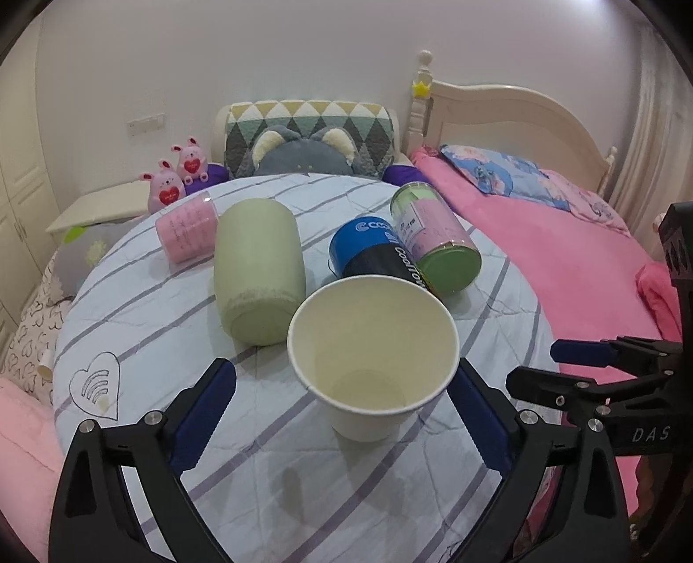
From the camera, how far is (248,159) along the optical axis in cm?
86.6

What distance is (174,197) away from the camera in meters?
0.57

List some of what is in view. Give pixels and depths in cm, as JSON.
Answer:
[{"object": "black CoolTowel can", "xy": [380, 259], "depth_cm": 19.1}, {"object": "paper cup", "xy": [374, 356], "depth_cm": 15.5}]

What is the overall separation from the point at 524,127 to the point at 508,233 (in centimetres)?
91.1

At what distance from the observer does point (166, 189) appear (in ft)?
1.79

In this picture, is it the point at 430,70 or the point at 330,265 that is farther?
the point at 430,70

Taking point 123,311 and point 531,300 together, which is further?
point 531,300

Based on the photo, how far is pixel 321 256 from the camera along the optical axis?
283 mm

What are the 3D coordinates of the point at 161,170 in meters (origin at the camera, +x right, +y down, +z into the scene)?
(-0.472, -0.287, 0.532)

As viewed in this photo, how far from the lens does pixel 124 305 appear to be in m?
0.20

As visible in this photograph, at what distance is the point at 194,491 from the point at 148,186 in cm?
135.2

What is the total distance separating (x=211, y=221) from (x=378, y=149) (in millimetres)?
872

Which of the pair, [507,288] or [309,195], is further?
[309,195]

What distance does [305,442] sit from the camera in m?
0.15

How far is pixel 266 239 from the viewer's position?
191mm

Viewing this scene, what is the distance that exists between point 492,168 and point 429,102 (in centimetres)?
40.7

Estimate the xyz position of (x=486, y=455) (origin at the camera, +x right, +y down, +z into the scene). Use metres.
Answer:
(0.047, 0.058, 0.068)

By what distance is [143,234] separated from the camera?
0.29 m
